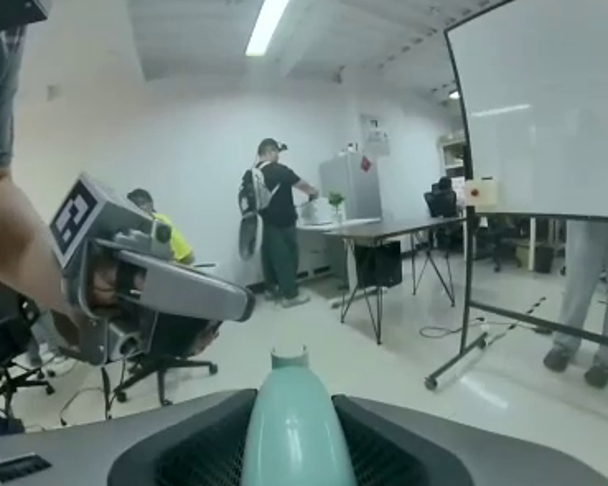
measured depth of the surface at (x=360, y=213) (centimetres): 342
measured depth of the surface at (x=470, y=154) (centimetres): 112
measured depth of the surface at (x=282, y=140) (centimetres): 354
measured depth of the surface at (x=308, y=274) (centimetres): 385
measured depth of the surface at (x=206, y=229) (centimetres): 320
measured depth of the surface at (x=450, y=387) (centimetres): 121
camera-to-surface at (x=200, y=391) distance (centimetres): 147
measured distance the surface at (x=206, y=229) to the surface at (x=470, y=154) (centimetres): 300
